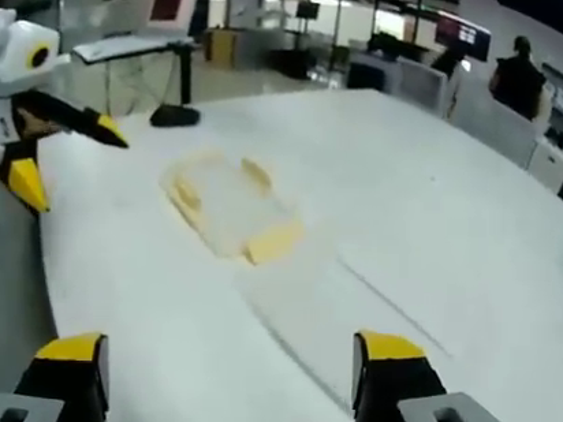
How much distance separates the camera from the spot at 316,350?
21.3 cm

